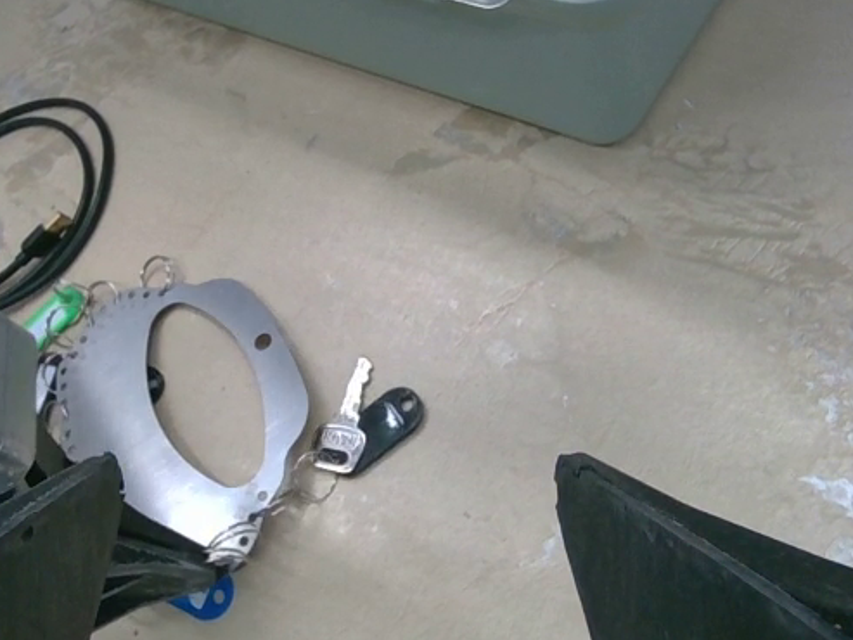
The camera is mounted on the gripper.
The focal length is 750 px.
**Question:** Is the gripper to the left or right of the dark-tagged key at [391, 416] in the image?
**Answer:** left

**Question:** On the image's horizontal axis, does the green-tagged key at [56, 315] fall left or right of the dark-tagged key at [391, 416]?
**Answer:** left

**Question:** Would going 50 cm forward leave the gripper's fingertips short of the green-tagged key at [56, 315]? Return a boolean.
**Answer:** False

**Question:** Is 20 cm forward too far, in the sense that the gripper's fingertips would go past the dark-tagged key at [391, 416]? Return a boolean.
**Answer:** True

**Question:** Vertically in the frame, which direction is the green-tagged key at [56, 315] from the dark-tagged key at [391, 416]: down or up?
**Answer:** up

